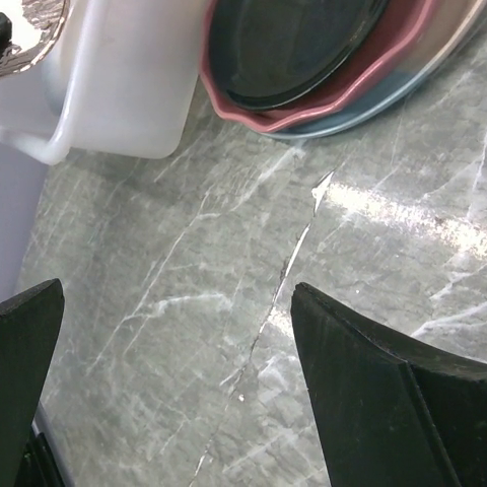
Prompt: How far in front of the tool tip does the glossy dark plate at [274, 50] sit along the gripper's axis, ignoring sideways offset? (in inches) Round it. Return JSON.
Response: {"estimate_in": 8}

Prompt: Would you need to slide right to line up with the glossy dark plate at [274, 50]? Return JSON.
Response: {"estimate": true}

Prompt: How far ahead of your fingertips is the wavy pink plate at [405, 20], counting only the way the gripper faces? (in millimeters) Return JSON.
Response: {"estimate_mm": 147}

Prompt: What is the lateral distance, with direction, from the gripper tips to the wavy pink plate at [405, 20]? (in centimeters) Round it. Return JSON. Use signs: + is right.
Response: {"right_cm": 12}

